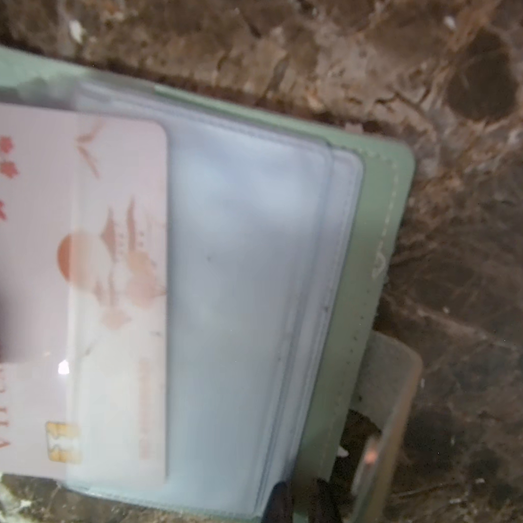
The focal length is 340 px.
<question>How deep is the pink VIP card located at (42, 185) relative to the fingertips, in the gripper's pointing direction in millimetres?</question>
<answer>16 mm</answer>
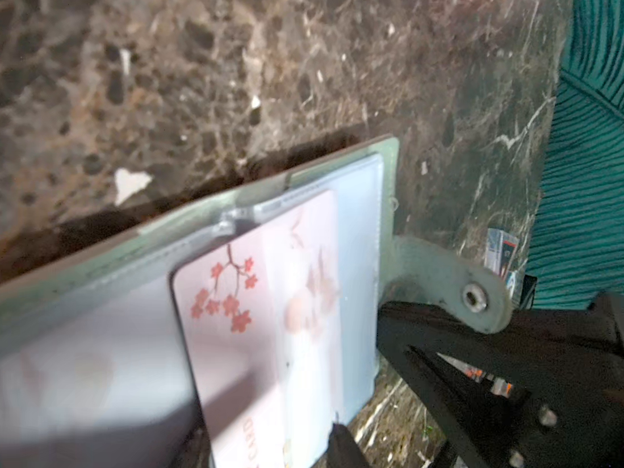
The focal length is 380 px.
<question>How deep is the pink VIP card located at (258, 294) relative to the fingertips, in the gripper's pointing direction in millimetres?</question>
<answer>21 mm</answer>
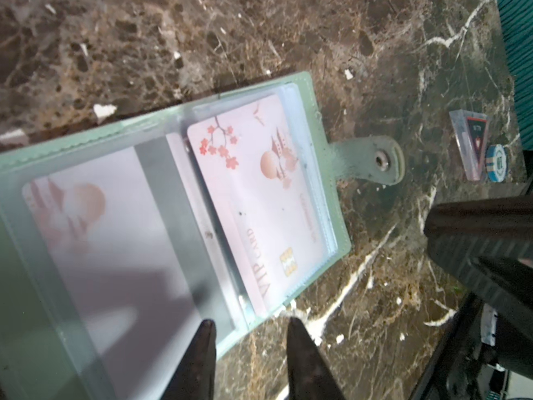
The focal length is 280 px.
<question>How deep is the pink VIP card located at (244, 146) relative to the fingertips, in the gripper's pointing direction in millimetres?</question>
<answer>59 mm</answer>
